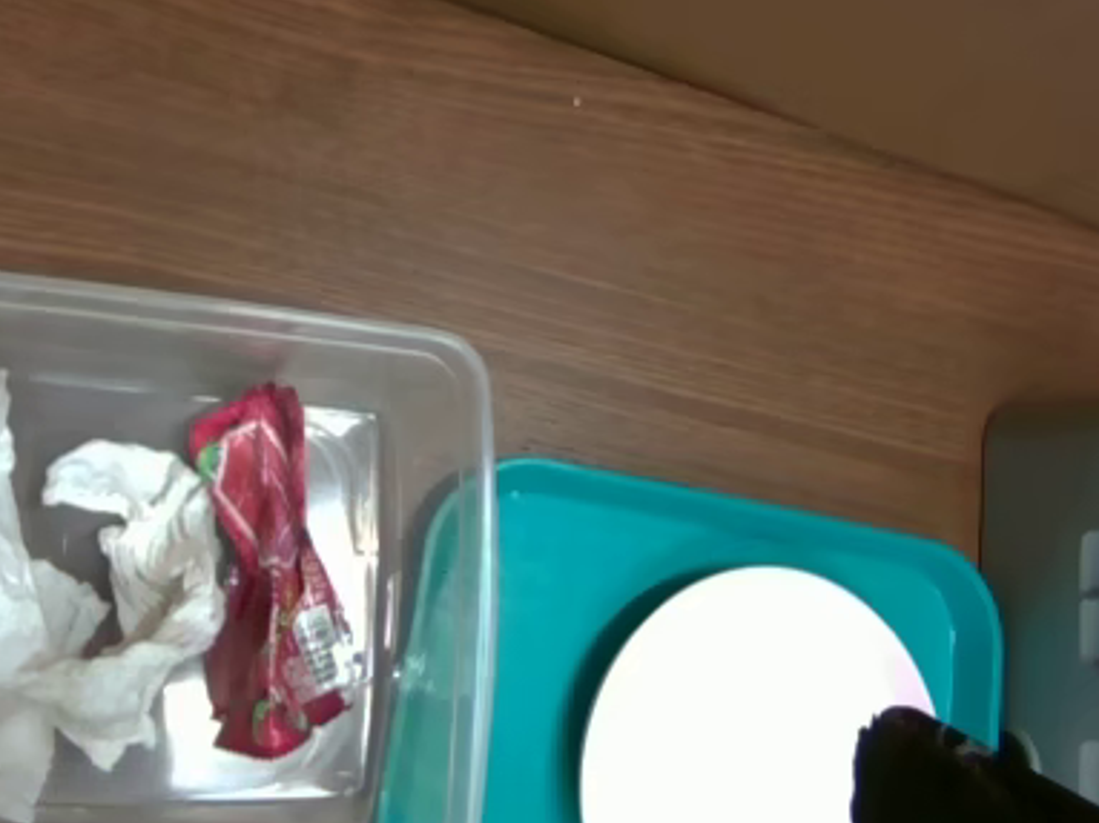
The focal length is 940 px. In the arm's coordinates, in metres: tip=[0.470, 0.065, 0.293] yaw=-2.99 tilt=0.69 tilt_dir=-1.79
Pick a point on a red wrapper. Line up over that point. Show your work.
Red wrapper: at (276, 666)
Going straight down, the gripper lands at: (214, 625)
Error right in the picture: about 0.024 m
Error up in the picture: about -0.015 m
Picture right, in the arm's axes = (cos(yaw), sin(yaw)) = (cos(-2.99), sin(-2.99)) = (-0.989, -0.151)
Picture up, in the arm's axes = (-sin(yaw), cos(yaw)) = (0.151, -0.989)
Move = error right * picture right + error up * picture up = 0.024 * (-0.989, -0.151) + (-0.015) * (0.151, -0.989) = (-0.026, 0.011) m
New position = tip + move = (0.470, 0.065) + (-0.026, 0.011) = (0.444, 0.076) m
Length of the move = sqrt((-0.026)^2 + 0.011^2) = 0.028 m
Lined up to begin with (within 0.02 m)? 0.028 >= 0.02, so no
